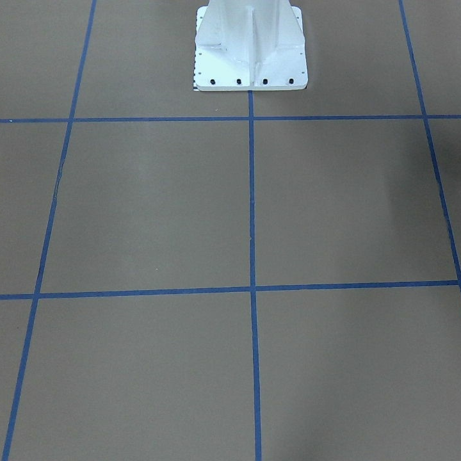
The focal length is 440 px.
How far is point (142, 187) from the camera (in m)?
0.916
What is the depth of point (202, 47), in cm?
105.9
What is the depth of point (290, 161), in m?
0.961
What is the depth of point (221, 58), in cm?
105.2
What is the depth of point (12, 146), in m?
0.936
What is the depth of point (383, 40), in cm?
112.0
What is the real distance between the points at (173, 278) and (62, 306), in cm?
20.3
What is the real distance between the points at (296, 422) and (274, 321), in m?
0.176
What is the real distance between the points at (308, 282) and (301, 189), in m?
0.205
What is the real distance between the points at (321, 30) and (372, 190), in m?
0.472
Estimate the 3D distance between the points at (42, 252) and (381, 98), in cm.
80.1
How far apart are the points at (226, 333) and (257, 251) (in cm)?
16.9
